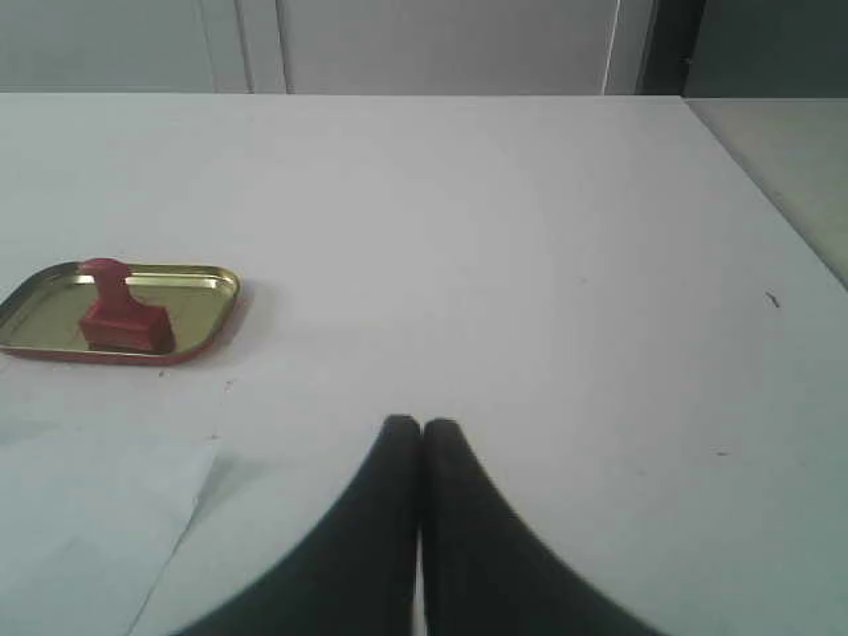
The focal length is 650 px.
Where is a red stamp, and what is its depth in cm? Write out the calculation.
Location: (119, 309)
Opposite edges: (127, 265), (127, 351)
Size in the image = 351 − 265 = 86 px
Actual size ≈ 5.1 cm
Distance = focal length × actual size ÷ size in the image = 650 × 5.1 ÷ 86 = 38.5 cm
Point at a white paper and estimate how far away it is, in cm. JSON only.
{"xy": [80, 531], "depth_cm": 28.9}
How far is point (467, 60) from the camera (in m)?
0.842
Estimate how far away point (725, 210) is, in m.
0.499
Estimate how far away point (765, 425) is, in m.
0.329
